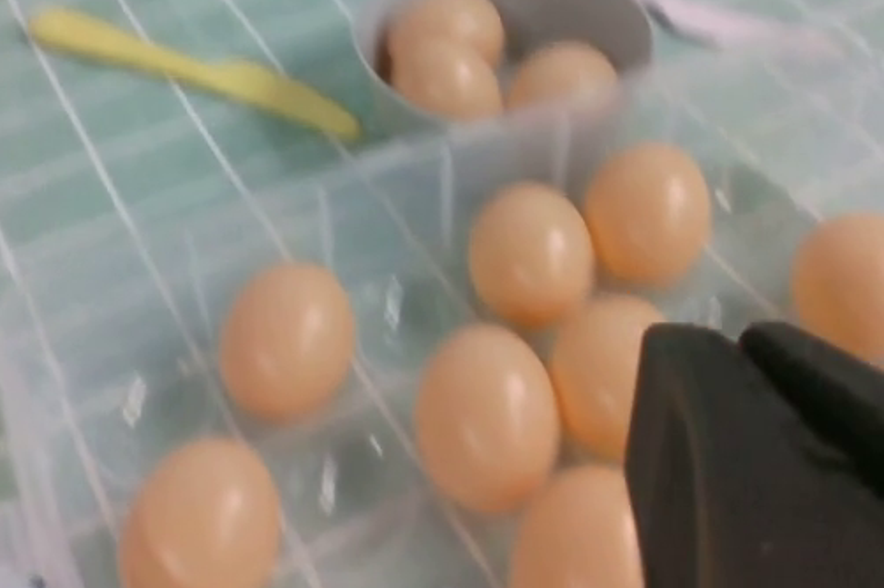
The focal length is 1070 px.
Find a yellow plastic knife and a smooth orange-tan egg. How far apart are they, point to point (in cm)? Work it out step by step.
Yellow plastic knife: at (64, 30), depth ~ 55.0 cm
Smooth orange-tan egg: at (647, 210), depth ~ 37.1 cm
Offset across the image ~ 25.9 cm
Depth offset = 55.0 - 37.1 = 17.9 cm
Total distance = sqrt(offset across the image**2 + depth offset**2) = sqrt(25.9**2 + 17.9**2) = 31.5 cm
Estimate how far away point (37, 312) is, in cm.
34.9
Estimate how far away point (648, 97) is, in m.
0.412
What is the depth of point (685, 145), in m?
0.444
